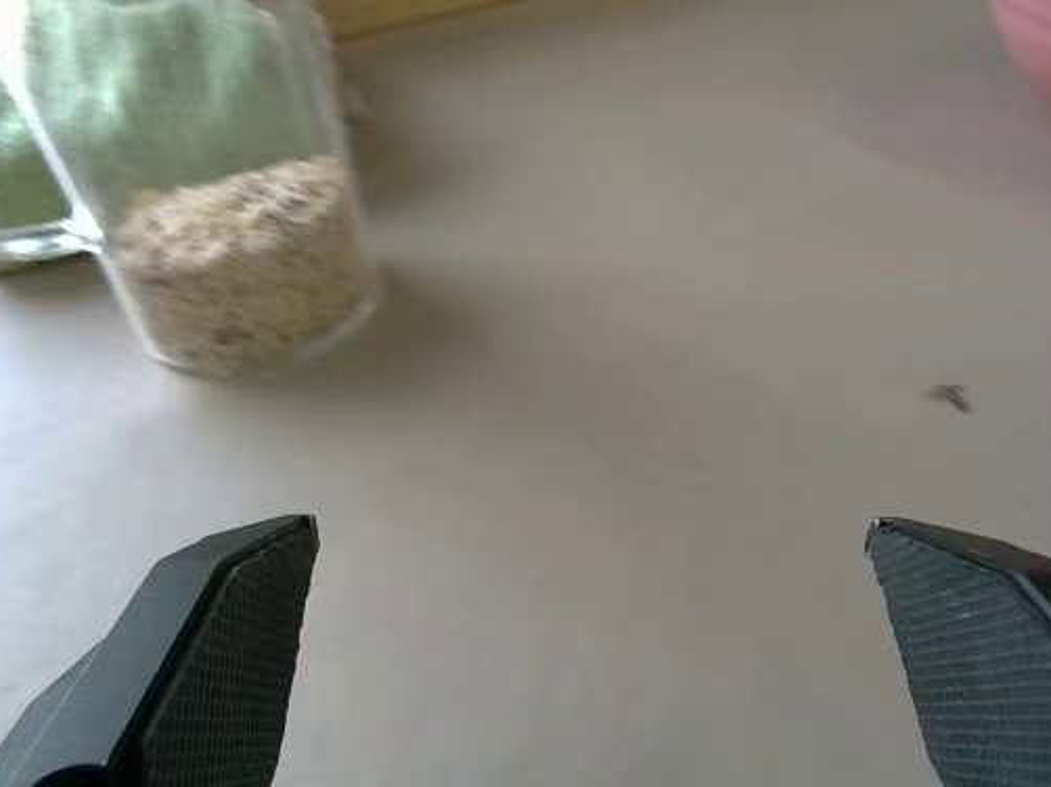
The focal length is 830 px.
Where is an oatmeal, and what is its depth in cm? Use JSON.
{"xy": [241, 258], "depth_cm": 18.0}
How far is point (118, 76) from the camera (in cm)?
21.3
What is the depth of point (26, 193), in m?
0.229
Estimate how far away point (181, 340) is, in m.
0.194
